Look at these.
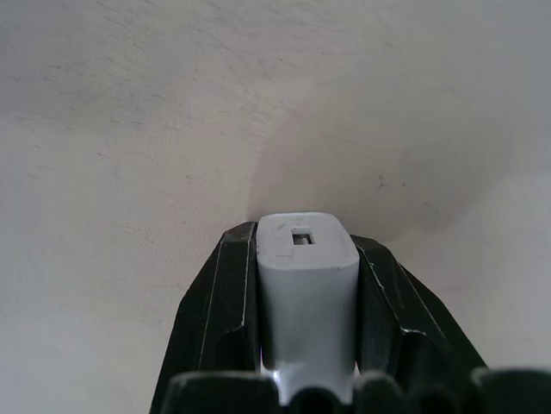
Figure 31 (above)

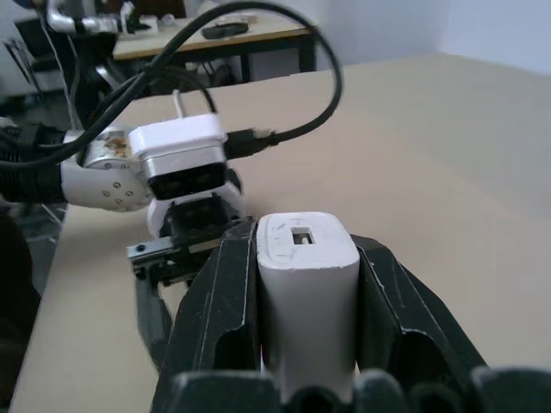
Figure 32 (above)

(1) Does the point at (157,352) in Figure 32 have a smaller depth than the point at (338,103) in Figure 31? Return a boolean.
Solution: False
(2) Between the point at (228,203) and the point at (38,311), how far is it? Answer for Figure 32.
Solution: Approximately 162 mm.
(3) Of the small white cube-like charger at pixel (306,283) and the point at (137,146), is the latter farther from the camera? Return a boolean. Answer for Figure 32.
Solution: True
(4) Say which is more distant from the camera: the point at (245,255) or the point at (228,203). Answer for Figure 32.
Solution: The point at (228,203).
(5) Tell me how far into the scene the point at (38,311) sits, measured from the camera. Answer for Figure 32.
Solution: Approximately 247 mm.
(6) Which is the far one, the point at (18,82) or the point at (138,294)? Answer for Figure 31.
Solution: The point at (138,294).
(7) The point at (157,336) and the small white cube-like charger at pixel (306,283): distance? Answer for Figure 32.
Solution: Approximately 127 mm.
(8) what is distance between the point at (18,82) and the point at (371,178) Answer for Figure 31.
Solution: Approximately 98 mm.
